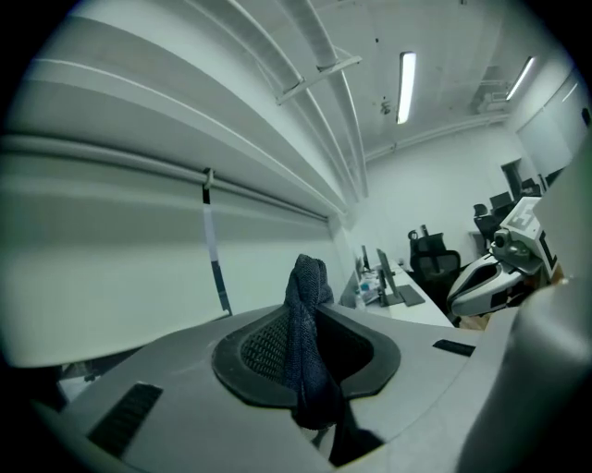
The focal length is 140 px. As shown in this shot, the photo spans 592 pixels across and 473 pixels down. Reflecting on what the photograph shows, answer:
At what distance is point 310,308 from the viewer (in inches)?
3.70

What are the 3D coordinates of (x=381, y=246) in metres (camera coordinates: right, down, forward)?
(1.593, 0.207, 2.517)

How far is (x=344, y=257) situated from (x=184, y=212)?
193.7cm

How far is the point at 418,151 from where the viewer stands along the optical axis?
2.149m

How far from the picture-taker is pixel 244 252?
2.139ft

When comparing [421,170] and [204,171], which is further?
[421,170]

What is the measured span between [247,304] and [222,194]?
0.541m

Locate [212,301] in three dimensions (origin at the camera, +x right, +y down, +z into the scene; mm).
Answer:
(-322, 243, 437)

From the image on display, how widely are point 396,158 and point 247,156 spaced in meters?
3.174

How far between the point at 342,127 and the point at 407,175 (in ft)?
5.255

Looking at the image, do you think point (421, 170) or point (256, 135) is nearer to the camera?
point (256, 135)

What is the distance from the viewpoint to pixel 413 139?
1946mm

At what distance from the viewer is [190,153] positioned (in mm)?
421

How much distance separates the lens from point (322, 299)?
0.101 m

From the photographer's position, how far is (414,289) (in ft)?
3.192

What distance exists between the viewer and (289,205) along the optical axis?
1166 mm

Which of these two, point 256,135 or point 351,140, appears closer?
point 256,135

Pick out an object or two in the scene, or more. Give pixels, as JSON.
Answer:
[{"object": "cloth", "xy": [305, 341]}]
